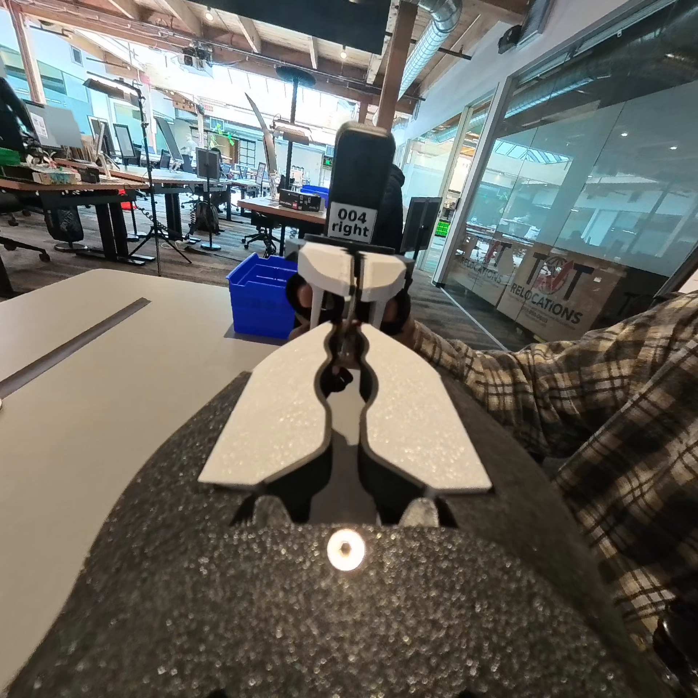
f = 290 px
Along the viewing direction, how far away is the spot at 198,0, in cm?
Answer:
294.4 cm
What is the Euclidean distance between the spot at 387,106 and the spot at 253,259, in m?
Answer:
3.746 m
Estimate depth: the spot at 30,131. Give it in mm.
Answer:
2243 mm
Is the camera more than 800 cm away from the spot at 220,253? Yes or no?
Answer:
no
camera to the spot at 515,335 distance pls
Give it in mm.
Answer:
2993 mm
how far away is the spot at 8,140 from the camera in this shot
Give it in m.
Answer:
2.056 m
